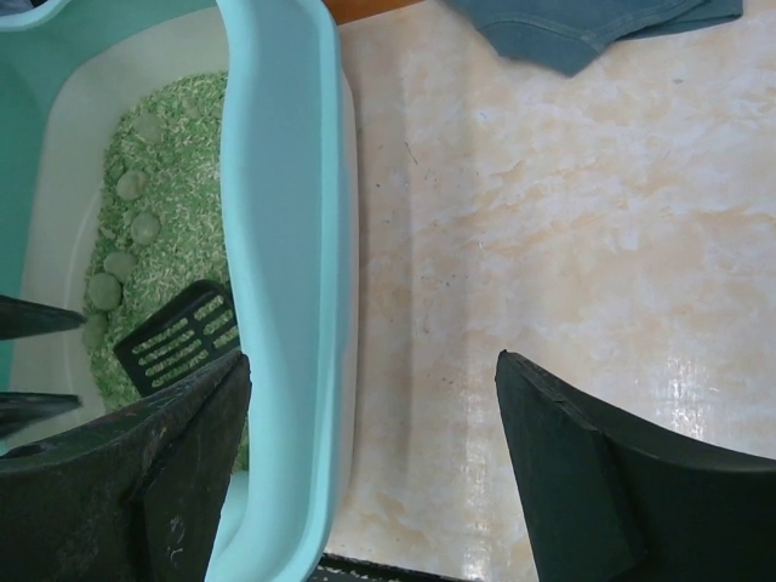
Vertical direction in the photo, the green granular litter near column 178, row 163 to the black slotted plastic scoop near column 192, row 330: down.
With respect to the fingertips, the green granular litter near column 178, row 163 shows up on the left side of the frame.
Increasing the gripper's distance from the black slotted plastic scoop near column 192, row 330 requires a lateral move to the right.
